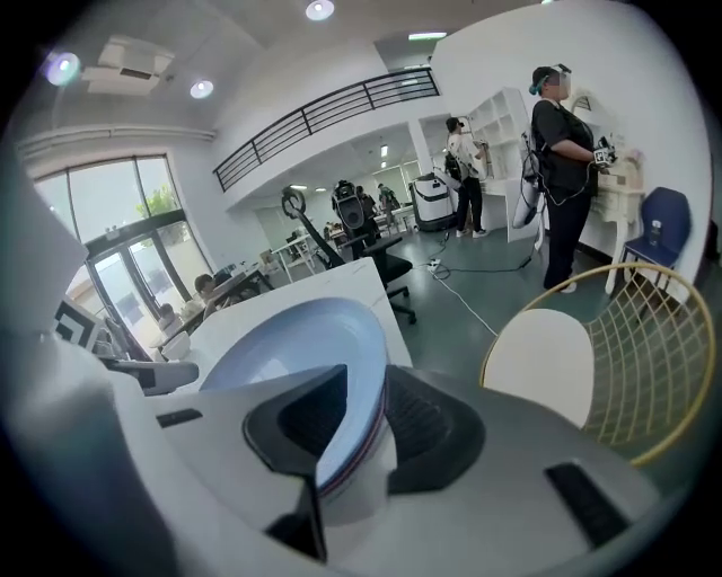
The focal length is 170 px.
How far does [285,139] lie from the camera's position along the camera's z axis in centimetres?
309.4

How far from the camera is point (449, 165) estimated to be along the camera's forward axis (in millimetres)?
1933

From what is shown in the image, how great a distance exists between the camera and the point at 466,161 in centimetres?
175.2

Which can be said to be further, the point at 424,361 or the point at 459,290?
the point at 459,290

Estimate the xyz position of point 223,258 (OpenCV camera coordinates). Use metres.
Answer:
(-3.775, -0.708, 3.684)

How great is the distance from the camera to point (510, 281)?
121.9 centimetres

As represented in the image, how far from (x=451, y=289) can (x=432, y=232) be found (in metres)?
2.049

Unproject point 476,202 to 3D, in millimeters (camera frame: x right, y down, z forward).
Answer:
(1536, -1174, 2022)

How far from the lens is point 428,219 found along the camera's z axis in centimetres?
298.9

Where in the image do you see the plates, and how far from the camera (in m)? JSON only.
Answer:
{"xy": [287, 349], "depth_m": 0.158}

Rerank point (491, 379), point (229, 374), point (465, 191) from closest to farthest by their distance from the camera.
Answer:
point (229, 374)
point (491, 379)
point (465, 191)

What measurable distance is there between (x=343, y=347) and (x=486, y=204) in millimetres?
2870

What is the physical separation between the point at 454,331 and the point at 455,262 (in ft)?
3.497

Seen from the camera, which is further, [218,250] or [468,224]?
[218,250]

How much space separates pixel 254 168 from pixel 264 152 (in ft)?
1.598

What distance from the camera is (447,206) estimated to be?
281.6 cm

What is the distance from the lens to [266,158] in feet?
10.880

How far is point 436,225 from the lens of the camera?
2964 mm
